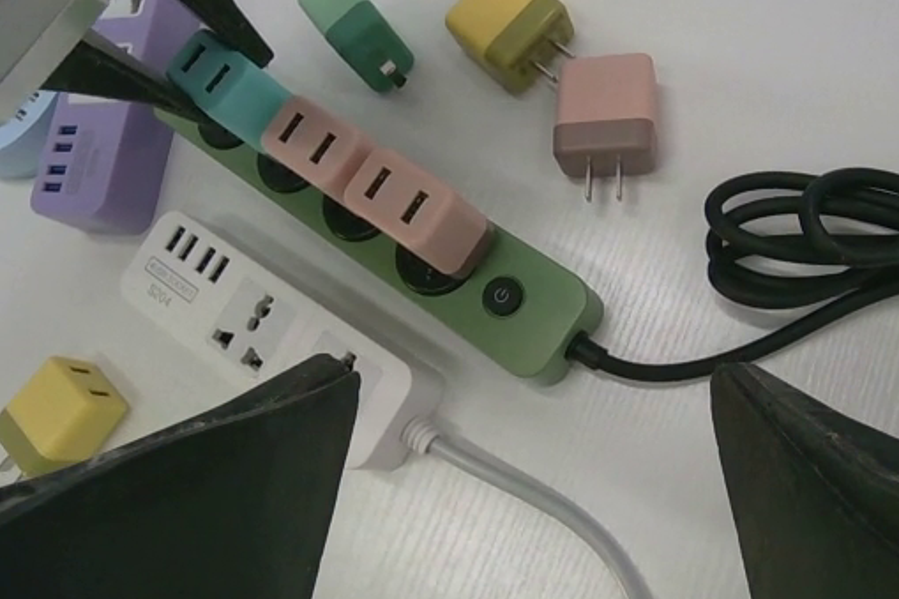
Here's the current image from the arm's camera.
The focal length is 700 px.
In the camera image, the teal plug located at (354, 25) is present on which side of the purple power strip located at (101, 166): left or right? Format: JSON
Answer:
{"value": "right"}
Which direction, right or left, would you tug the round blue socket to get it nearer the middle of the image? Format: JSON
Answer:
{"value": "right"}
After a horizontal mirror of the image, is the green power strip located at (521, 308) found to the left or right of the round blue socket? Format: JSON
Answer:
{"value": "left"}
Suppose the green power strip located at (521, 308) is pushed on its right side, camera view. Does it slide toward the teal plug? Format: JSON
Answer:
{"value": "yes"}
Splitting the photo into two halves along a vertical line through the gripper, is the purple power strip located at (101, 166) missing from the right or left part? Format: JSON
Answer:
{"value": "right"}
